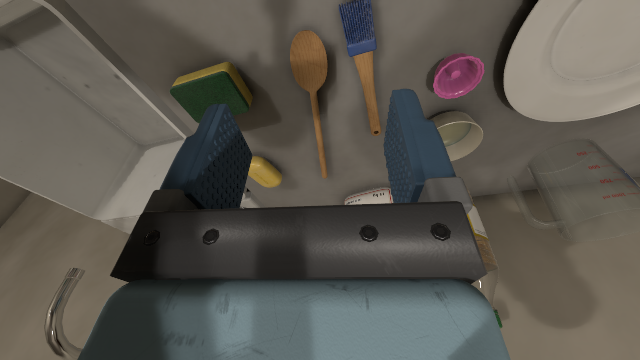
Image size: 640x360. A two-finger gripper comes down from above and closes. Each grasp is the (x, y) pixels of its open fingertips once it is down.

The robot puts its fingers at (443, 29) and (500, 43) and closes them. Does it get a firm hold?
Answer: No

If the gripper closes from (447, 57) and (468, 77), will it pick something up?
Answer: No

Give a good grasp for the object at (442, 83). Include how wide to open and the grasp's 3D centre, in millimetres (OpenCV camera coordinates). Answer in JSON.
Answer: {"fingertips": [[423, 88], [487, 48]], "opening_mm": 82, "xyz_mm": [178, -147, 326]}

